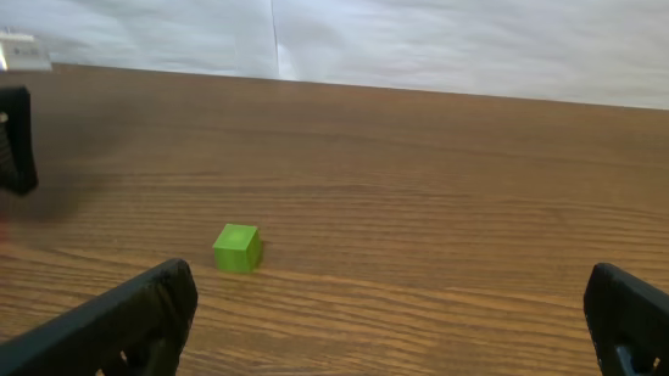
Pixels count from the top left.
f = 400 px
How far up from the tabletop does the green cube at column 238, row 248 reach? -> around 3.0 centimetres
